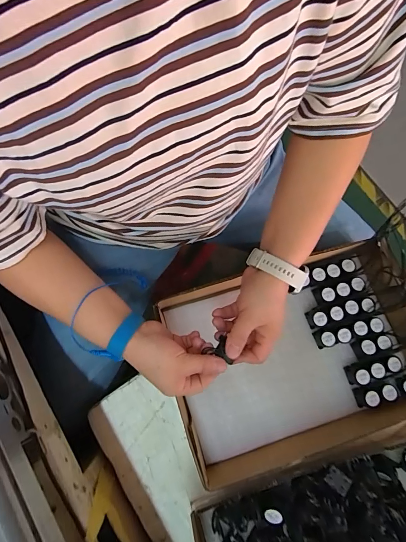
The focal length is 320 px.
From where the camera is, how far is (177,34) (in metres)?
0.179

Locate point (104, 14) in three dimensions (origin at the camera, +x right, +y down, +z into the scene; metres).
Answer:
(-0.055, -0.143, 0.164)

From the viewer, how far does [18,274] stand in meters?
0.337

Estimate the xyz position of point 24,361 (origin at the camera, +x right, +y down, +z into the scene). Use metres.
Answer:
(-0.227, 0.114, 0.398)

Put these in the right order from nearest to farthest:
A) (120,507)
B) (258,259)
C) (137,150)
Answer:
(137,150), (258,259), (120,507)

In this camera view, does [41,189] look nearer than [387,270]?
Yes

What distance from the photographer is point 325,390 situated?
0.504 m

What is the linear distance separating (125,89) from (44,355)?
1.397 ft

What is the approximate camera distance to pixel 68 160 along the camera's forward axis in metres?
0.221

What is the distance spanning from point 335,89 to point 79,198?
0.810ft

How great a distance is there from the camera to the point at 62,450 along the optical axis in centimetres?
37.8

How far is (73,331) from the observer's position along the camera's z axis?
0.348 meters

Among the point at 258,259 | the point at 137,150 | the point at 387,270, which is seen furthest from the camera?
the point at 387,270

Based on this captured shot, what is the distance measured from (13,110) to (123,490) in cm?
49.0

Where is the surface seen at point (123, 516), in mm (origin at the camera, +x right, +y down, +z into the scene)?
(-105, 316, 429)

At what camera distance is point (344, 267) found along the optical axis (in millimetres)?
512

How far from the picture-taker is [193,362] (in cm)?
35.4

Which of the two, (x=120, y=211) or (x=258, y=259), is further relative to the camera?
(x=258, y=259)

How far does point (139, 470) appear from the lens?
467 millimetres

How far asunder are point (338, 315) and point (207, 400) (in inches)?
9.21

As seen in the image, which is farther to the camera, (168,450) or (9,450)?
(168,450)

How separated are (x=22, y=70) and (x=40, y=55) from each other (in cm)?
1.4

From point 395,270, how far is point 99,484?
49.9 centimetres
